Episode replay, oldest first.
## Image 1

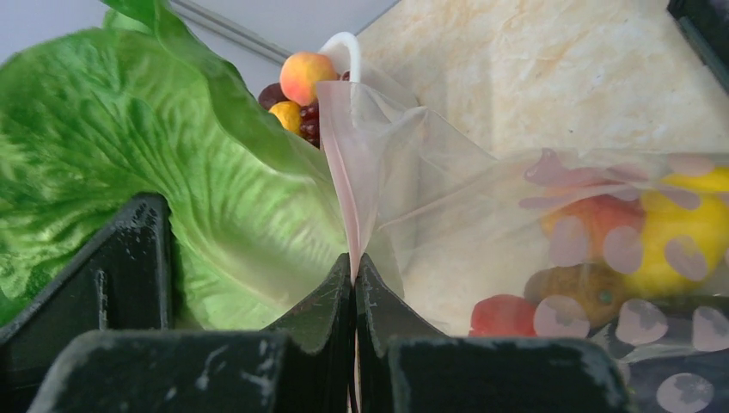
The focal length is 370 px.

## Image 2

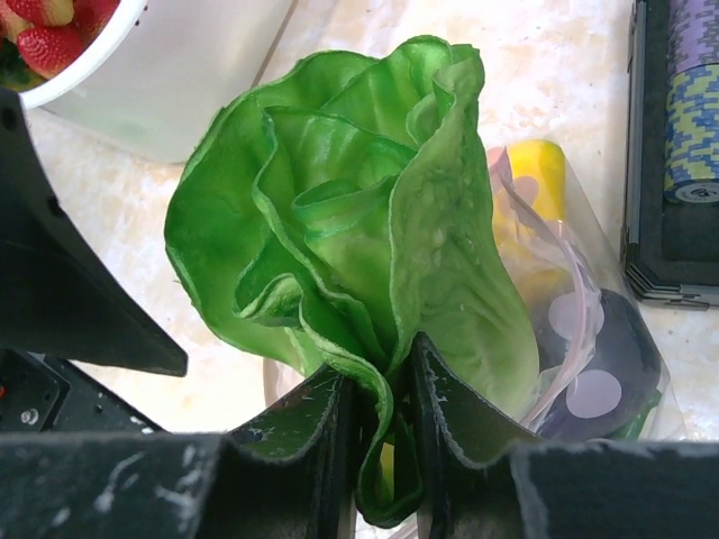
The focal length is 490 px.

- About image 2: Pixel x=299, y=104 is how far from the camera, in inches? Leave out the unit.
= 6.3
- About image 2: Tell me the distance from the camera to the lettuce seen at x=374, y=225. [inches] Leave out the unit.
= 4.8
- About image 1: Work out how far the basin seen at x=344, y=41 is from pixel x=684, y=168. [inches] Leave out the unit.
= 15.0
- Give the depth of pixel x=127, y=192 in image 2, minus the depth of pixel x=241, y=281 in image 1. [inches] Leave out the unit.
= 13.6
